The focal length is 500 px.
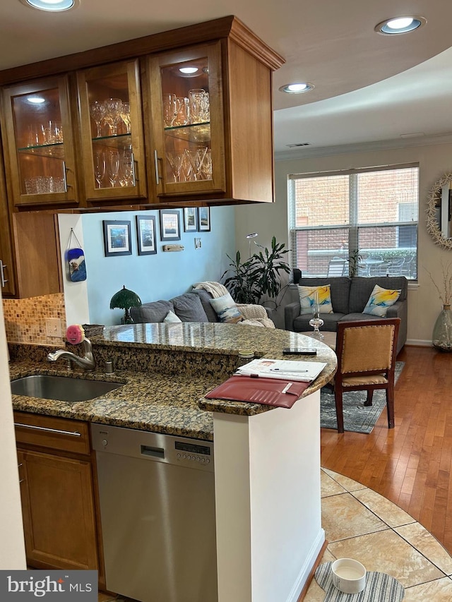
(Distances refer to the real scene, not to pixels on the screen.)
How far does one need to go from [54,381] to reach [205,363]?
88 centimetres

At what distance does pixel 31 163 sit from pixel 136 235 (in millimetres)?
2707

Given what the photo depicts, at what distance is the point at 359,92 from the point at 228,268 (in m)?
3.72

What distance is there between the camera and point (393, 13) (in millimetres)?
1903

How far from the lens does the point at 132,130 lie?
217cm

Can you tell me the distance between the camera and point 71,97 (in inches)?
89.9

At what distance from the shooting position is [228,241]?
7523 mm

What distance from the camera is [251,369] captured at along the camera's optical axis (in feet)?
6.83

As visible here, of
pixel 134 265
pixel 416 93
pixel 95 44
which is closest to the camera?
pixel 95 44

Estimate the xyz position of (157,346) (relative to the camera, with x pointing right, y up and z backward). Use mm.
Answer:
(-364, -243, -2641)

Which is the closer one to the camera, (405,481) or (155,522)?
(155,522)

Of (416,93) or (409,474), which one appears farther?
(416,93)

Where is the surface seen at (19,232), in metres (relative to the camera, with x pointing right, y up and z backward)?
(-1.08, 0.36, -2.62)

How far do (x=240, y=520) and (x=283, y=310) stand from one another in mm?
5951

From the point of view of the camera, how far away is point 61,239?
284cm

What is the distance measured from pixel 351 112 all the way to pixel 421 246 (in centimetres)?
254

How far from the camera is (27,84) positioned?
7.89 ft

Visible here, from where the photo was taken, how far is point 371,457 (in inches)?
141

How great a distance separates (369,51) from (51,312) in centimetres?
215

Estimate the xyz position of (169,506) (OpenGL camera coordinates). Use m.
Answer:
(-0.23, -0.82, -1.98)

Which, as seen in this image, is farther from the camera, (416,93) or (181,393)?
(416,93)

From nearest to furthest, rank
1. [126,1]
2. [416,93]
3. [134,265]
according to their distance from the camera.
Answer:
[126,1], [416,93], [134,265]

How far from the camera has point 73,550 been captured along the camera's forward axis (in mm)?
2244
